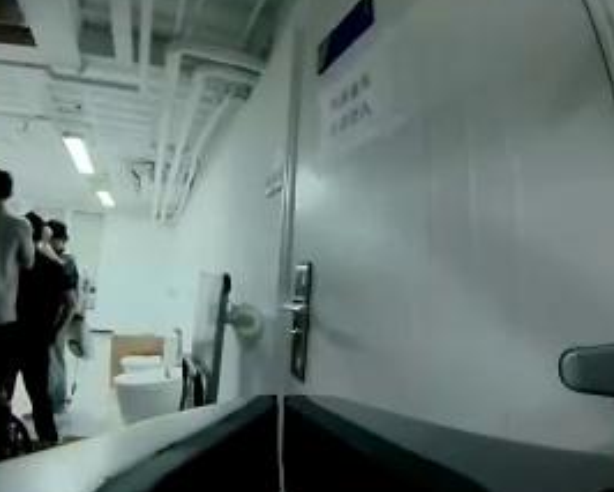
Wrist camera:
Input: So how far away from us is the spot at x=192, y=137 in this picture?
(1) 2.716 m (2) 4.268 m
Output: 1
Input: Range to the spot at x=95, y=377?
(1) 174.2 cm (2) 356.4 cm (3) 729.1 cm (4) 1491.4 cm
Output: 2
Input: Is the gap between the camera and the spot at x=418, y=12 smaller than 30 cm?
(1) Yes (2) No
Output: 2
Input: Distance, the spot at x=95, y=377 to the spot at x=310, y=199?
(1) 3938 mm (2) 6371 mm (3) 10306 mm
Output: 1
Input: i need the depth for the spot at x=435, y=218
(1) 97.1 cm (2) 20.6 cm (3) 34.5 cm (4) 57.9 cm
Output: 4
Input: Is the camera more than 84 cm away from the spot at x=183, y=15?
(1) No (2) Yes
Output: 2
